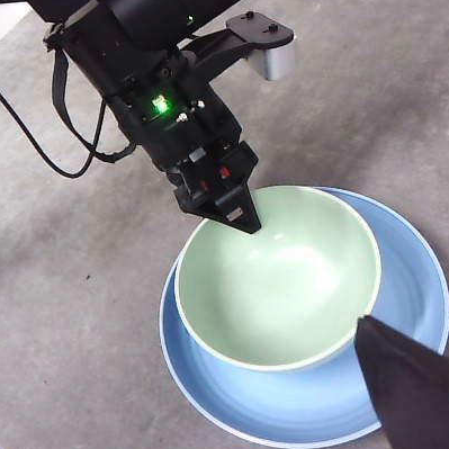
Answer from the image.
The bowl at (278,279): left or right of the hand? Answer: Right
How far apart are the jaw tips and the plate at (413,279) (mm)? Write numbers in words. Answer: Two hundred eighty millimetres
Looking down the gripper's axis, how far ahead of the tips is the bowl at (278,279) (mm)? Write numbers in words. Answer: Two hundred thirty-six millimetres
